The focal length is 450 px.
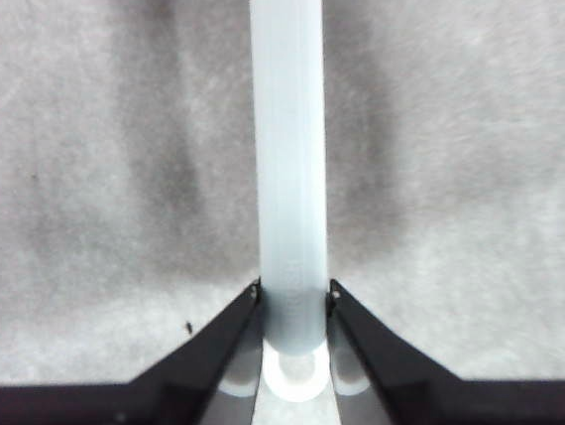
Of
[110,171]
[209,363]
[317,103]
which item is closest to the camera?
[209,363]

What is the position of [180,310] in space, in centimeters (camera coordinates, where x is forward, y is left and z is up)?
(17.0, 3.8, -3.7)

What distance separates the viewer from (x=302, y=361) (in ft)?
0.403

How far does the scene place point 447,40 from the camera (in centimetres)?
17.7

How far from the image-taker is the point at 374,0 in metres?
0.176

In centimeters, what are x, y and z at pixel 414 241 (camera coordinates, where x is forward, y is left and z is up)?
(17.5, -5.2, -1.1)

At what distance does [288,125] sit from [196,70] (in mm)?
77

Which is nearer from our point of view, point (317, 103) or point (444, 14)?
point (317, 103)

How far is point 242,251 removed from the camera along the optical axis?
0.172 meters

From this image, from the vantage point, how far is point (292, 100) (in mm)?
111

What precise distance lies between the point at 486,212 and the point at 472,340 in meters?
0.050

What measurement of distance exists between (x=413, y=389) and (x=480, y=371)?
0.131 metres

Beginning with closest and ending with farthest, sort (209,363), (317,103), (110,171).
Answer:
(209,363) < (317,103) < (110,171)

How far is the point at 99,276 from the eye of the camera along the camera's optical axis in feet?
0.554

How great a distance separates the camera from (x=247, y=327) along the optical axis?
0.104 meters

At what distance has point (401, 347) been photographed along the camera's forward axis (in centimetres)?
9.1

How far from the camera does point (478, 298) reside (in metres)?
0.176

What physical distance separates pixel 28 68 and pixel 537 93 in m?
0.197

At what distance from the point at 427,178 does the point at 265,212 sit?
0.086 metres

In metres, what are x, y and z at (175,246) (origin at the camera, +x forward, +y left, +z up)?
(0.171, 0.040, -0.013)

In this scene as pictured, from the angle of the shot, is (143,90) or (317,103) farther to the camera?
(143,90)

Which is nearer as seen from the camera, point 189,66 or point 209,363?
point 209,363

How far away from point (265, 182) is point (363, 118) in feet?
0.243
